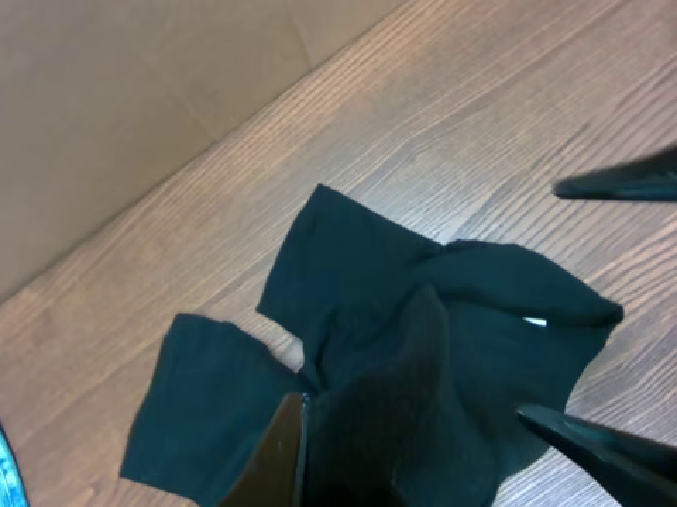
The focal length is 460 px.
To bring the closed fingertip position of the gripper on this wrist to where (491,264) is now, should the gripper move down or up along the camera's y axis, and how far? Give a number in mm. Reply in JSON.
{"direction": "up", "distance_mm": 24}

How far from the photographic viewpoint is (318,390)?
444 millimetres

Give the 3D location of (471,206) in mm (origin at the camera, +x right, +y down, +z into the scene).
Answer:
(135, -48, 473)

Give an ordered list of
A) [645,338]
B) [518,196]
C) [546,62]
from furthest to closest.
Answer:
[546,62] > [518,196] > [645,338]

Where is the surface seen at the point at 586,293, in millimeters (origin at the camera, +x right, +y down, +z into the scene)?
(218, 36, 413)

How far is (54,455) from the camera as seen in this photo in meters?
0.48

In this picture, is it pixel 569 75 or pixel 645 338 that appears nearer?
pixel 645 338

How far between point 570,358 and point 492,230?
0.14 metres

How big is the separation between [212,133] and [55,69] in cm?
19.2

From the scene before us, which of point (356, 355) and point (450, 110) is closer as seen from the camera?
point (356, 355)

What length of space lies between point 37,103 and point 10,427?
1.200ft

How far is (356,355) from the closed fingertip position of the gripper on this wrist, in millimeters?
360

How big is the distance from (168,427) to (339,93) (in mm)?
414

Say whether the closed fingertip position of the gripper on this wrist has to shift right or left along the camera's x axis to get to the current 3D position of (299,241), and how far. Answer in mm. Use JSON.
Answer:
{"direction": "left", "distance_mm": 37}

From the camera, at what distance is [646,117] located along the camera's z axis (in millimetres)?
467

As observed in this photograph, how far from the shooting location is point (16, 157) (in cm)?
40.3

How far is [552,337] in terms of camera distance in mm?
416

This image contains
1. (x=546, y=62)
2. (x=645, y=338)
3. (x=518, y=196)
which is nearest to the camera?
(x=645, y=338)

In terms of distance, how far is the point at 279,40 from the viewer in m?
0.49

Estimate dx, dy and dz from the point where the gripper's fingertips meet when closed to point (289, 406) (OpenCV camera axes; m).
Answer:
(-0.004, -0.006, -0.011)

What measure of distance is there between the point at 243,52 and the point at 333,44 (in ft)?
0.41

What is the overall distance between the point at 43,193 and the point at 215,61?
22.3 centimetres

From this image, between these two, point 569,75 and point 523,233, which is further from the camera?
point 569,75

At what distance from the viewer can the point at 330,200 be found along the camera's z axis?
1.636 feet

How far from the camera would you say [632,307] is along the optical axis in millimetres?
421

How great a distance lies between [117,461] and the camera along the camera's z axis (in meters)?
0.46

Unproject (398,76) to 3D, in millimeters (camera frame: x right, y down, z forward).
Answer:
(69, -204, 532)
